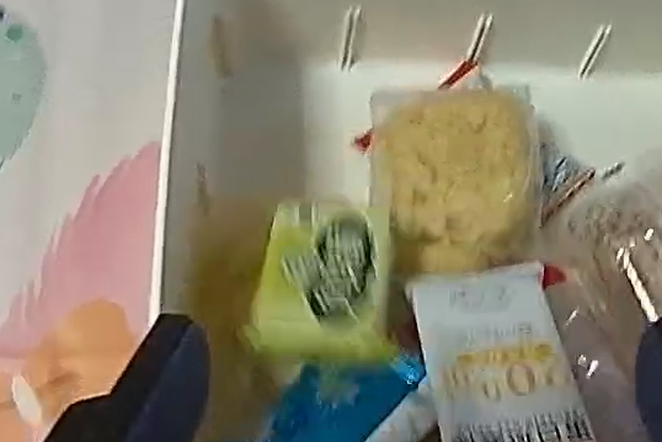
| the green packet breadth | 1.6 in |
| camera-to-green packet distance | 9.2 in |
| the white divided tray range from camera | 14.3 in |
